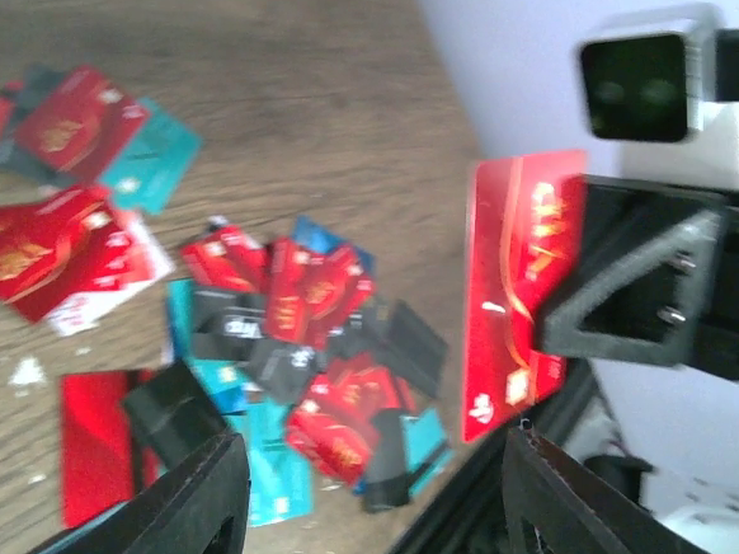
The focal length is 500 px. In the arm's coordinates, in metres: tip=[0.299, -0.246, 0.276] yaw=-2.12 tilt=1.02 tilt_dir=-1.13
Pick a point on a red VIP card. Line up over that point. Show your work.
Red VIP card: at (527, 200)
Where the gripper would land: (68, 467)
Error right in the picture ≈ 0.049 m
Error up in the picture ≈ 0.070 m
Picture right, in the arm's axes = (cos(yaw), sin(yaw)) = (cos(-2.12), sin(-2.12)) = (-0.522, -0.853)
Picture up, in the arm's axes = (-sin(yaw), cos(yaw)) = (0.853, -0.522)
Move = error right × picture right + error up × picture up = 0.049 × (-0.522, -0.853) + 0.070 × (0.853, -0.522) = (0.034, -0.078) m
Goal = tip + move = (0.299, -0.246) + (0.034, -0.078) = (0.333, -0.324) m
Distance to move = √(0.034² + (-0.078)²) = 0.085 m
Already lined up (within 0.02 m)? 0.085 ≥ 0.02, so no
